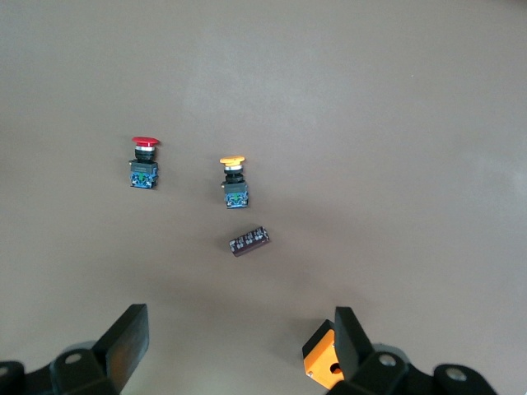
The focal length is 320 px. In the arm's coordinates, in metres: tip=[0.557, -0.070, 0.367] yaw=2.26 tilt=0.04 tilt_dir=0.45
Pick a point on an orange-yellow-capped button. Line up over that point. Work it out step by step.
Orange-yellow-capped button: pixel (234, 179)
Where the gripper would land: (259, 199)
Error right in the image: about -0.037 m
Error up in the image: about 0.035 m
Image right, in the arm's axes = (cos(yaw), sin(yaw)) = (cos(2.26), sin(2.26)) = (-0.636, 0.772)
Image up, in the arm's axes = (-sin(yaw), cos(yaw)) = (-0.772, -0.636)
Move = error right * image right + error up * image up = -0.037 * (-0.636, 0.772) + 0.035 * (-0.772, -0.636) = (-0.003, -0.051) m
Goal = tip + move = (0.557, -0.070) + (-0.003, -0.051) = (0.554, -0.121) m
Length of the move = sqrt((-0.003)^2 + (-0.051)^2) = 0.051 m
Already lined up (within 0.02 m)? 0.051 >= 0.02, so no
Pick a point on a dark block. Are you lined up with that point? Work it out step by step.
Dark block: pixel (249, 241)
Where the gripper would land: (259, 199)
Error right in the image: about -0.016 m
Error up in the image: about -0.066 m
Image right, in the arm's axes = (cos(yaw), sin(yaw)) = (cos(2.26), sin(2.26)) = (-0.636, 0.772)
Image up, in the arm's axes = (-sin(yaw), cos(yaw)) = (-0.772, -0.636)
Move = error right * image right + error up * image up = -0.016 * (-0.636, 0.772) + (-0.066) * (-0.772, -0.636) = (0.061, 0.030) m
Goal = tip + move = (0.557, -0.070) + (0.061, 0.030) = (0.618, -0.040) m
Length of the move = sqrt(0.061^2 + 0.030^2) = 0.068 m
Lined up (within 0.02 m)? 0.068 >= 0.02, so no
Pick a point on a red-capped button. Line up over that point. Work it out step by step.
Red-capped button: pixel (145, 163)
Where the gripper would land: (259, 199)
Error right in the image: about -0.176 m
Error up in the image: about 0.063 m
Image right, in the arm's axes = (cos(yaw), sin(yaw)) = (cos(2.26), sin(2.26)) = (-0.636, 0.772)
Image up, in the arm's axes = (-sin(yaw), cos(yaw)) = (-0.772, -0.636)
Move = error right * image right + error up * image up = -0.176 * (-0.636, 0.772) + 0.063 * (-0.772, -0.636) = (0.063, -0.176) m
Goal = tip + move = (0.557, -0.070) + (0.063, -0.176) = (0.620, -0.246) m
Length of the move = sqrt(0.063^2 + (-0.176)^2) = 0.187 m
Already lined up (within 0.02 m)? 0.187 >= 0.02, so no
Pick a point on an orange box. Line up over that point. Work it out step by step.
Orange box: pixel (321, 362)
Where the gripper would land: (259, 199)
Error right in the image: about 0.096 m
Error up in the image: about -0.255 m
Image right, in the arm's axes = (cos(yaw), sin(yaw)) = (cos(2.26), sin(2.26)) = (-0.636, 0.772)
Image up, in the arm's axes = (-sin(yaw), cos(yaw)) = (-0.772, -0.636)
Move = error right * image right + error up * image up = 0.096 * (-0.636, 0.772) + (-0.255) * (-0.772, -0.636) = (0.136, 0.236) m
Goal = tip + move = (0.557, -0.070) + (0.136, 0.236) = (0.693, 0.166) m
Length of the move = sqrt(0.136^2 + 0.236^2) = 0.272 m
Already lined up (within 0.02 m)? 0.272 >= 0.02, so no
